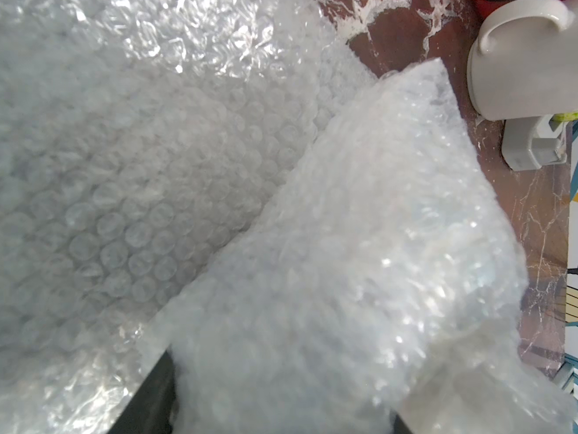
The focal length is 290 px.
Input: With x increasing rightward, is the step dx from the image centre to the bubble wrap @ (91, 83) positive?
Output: no
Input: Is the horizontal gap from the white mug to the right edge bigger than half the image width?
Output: no
